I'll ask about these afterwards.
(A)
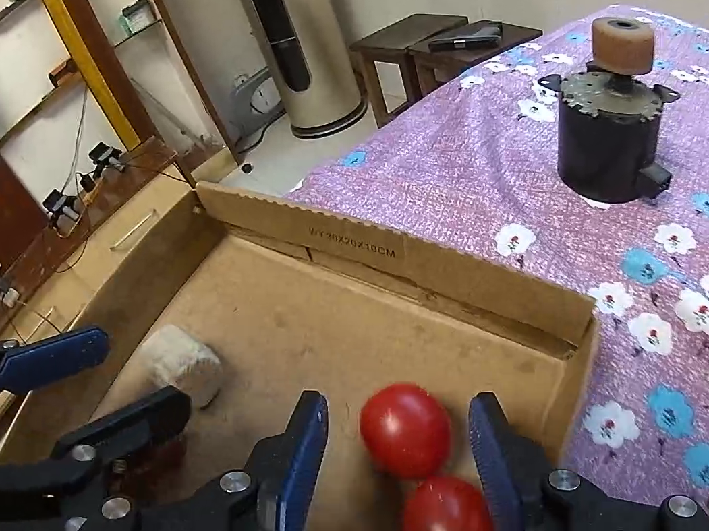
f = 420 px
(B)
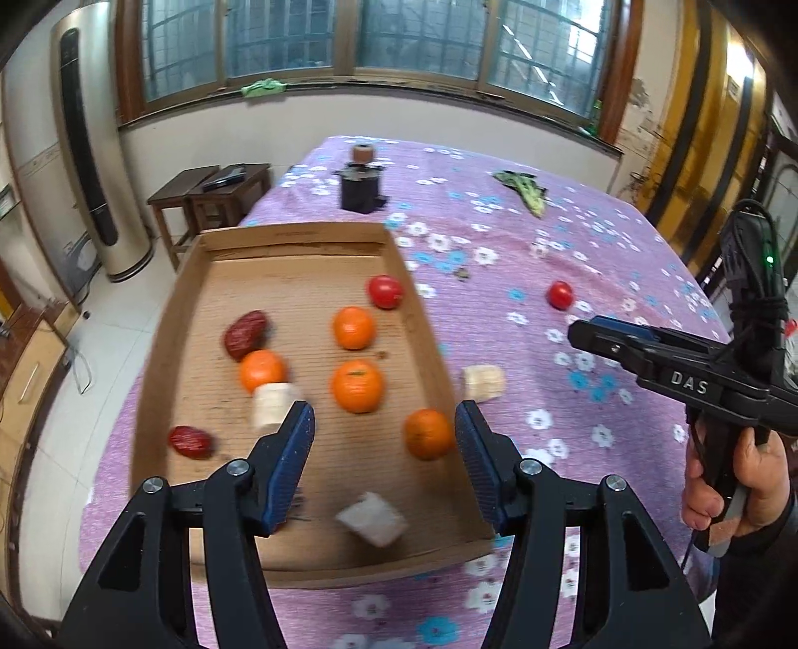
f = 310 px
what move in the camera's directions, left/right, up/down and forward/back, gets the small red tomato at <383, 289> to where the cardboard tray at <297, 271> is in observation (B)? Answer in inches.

left by 3.4 inches; up by 0.9 inches; forward by 1.3 inches

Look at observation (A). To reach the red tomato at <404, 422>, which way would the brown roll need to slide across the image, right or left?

left

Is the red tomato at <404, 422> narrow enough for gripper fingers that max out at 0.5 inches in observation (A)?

no

